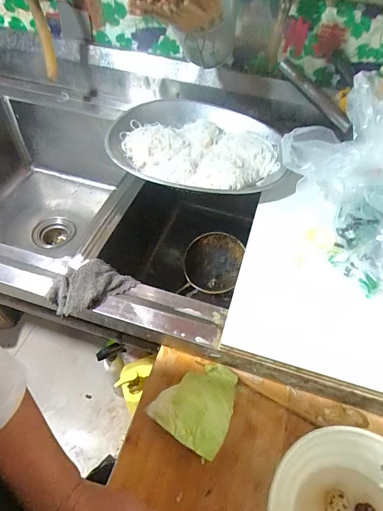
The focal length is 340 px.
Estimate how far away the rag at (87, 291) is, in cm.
53.5
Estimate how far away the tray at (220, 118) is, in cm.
72.1
